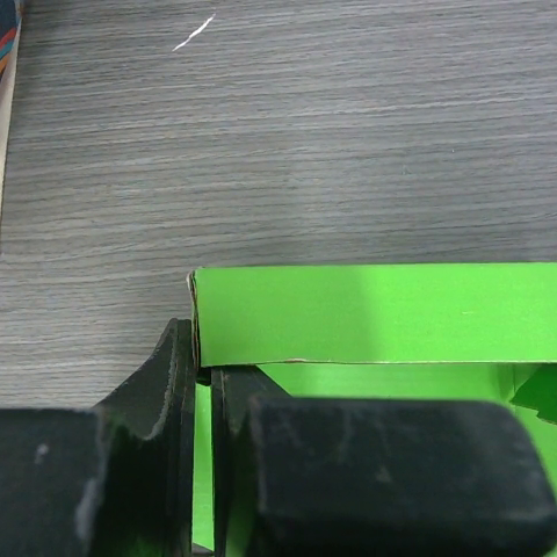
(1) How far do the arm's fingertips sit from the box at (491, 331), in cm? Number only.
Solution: 8.2
